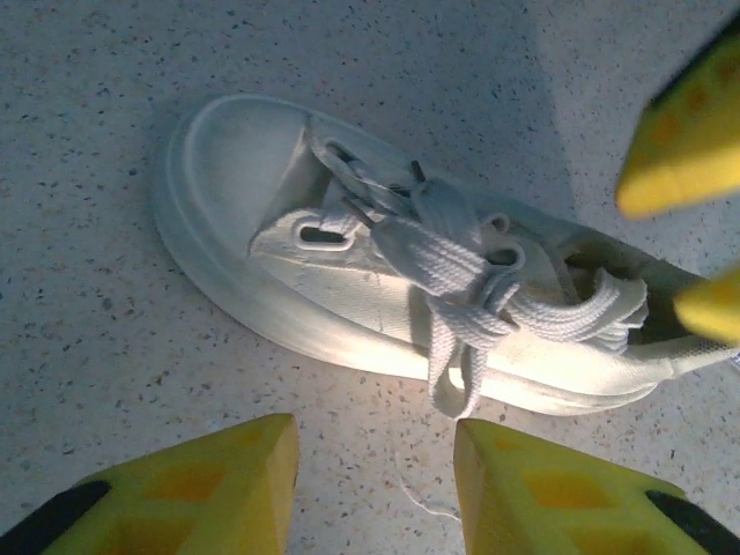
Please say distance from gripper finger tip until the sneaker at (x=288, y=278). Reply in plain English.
Distance is 9.2cm.

